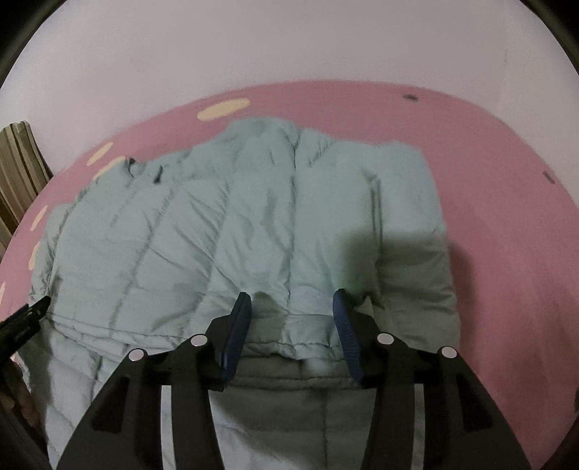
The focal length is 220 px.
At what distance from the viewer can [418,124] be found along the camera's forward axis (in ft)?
0.889

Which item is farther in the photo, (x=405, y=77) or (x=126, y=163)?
(x=405, y=77)

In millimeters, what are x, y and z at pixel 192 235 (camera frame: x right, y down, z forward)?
(-73, -5, 153)

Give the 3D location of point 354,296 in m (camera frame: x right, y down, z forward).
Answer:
(0.034, 0.029, 0.114)

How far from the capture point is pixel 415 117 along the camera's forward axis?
286 millimetres

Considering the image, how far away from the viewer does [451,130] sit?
26.0cm

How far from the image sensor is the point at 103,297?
127mm

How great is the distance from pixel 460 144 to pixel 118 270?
441 mm

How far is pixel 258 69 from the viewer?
0.449 metres

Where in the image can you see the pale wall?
(290, 43)

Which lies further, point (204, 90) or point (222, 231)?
point (204, 90)

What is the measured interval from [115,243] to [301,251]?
0.571 feet

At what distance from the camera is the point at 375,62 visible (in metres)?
0.402

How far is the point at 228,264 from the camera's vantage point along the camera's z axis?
138mm

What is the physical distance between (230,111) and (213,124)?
0.198ft

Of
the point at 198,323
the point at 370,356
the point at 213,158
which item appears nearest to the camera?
the point at 370,356

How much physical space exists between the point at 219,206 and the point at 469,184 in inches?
10.03

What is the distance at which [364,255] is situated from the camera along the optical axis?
0.123 meters
